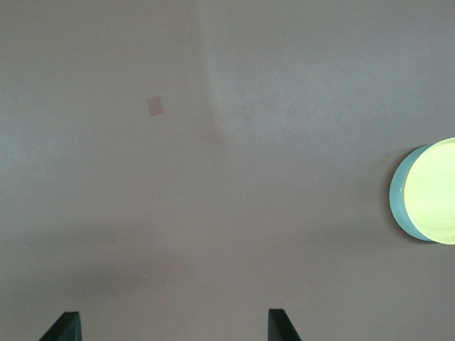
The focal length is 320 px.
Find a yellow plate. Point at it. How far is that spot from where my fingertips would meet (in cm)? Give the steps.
Where the fingertips would meet: at (175, 316), depth ≈ 16.4 cm
Yellow plate: at (430, 181), depth ≈ 56.0 cm
Forward = object depth - fingertip depth = 56.0 - 16.4 = 39.6 cm
Right of the fingertips ≈ 43.0 cm
Down from the fingertips ≈ -9.0 cm
Distance = √(forward² + right² + down²) = √(39.6² + 43.0² + (-9.0)²) = 59.1 cm
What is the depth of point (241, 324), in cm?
60.0
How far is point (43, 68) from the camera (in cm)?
53.6
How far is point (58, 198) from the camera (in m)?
0.564
